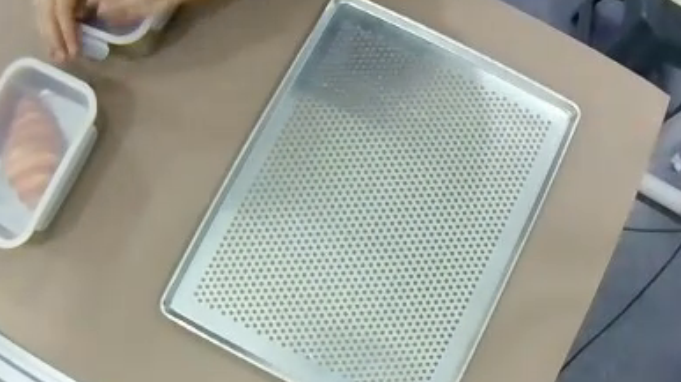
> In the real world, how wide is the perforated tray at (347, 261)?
about 30.8 cm
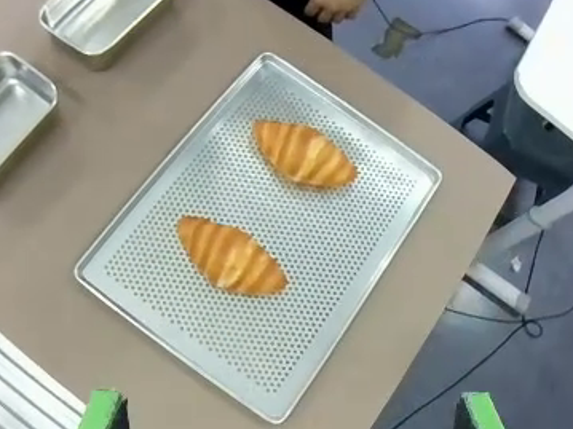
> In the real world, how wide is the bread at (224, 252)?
about 6.9 cm
